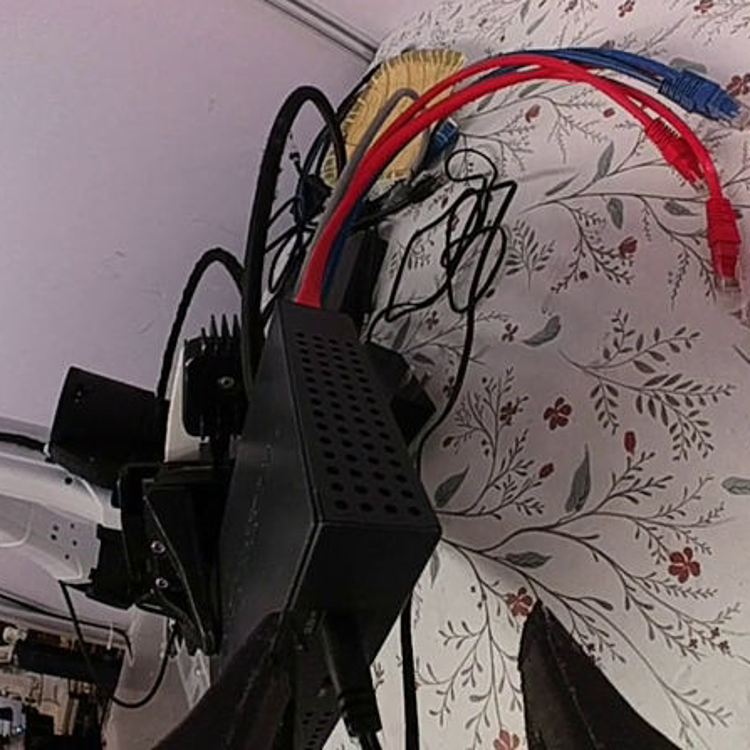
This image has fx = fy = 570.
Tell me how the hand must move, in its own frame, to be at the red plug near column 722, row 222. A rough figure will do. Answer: 14 centimetres right; 4 centimetres up; 15 centimetres forward
